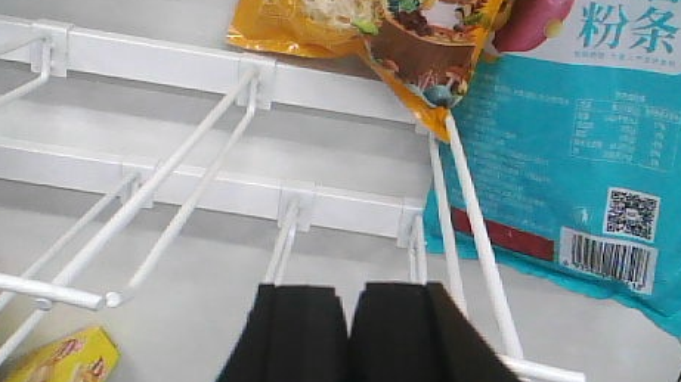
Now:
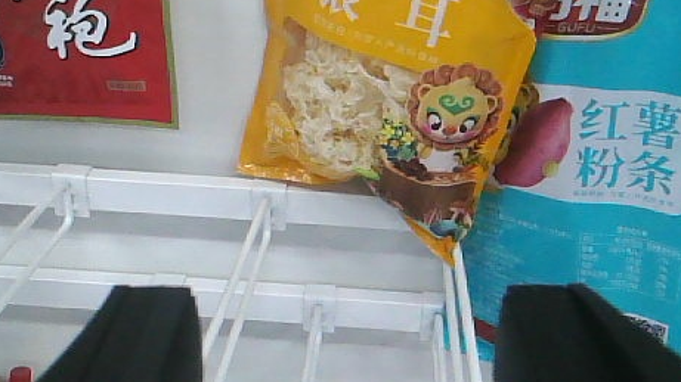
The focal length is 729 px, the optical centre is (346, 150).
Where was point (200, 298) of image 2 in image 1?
[169, 180]
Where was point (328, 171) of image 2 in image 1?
[324, 34]
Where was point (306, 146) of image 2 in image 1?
[304, 4]
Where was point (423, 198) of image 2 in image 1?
[420, 57]
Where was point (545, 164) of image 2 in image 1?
[548, 23]
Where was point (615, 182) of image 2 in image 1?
[617, 42]
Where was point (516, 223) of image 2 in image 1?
[512, 93]
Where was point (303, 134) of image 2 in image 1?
out of view
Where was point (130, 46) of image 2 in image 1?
out of view
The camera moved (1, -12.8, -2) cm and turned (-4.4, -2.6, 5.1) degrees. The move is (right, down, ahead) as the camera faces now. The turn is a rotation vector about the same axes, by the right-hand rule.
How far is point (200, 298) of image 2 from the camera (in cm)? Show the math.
Match in image 1: (169, 180)
Lens distortion: small
Without the rotation = (169, 180) rotated by (4.4, 2.6, -5.1) degrees = (205, 138)
Parallax in y = 138 - 298 = -160 px
Pixels from centre = 138 - 150 = -12 px
Depth = (focal length * move down - pixels from centre * move ahead) / parallax = (729 * (-12.8) - (-12) * (-2)) / (-160) = (-9331.2 - 24) / (-160) = -9355.2 / (-160) = 58.5 cm
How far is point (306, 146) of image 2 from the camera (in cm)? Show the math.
Match in image 1: (304, 4)
Lens distortion: small
Without the rotation = (304, 4) rotated by (4.4, 2.6, -5.1) degrees = (321, -52)
Parallax in y = -52 - 146 = -198 px
Pixels from centre = -52 - 150 = -202 px
Depth = (focal length * move down - pixels from centre * move ahead) / parallax = (729 * (-12.8) - (-202) * (-2)) / (-198) = (-9331.2 - 404) / (-198) = -9735.2 / (-198) = 49.2 cm
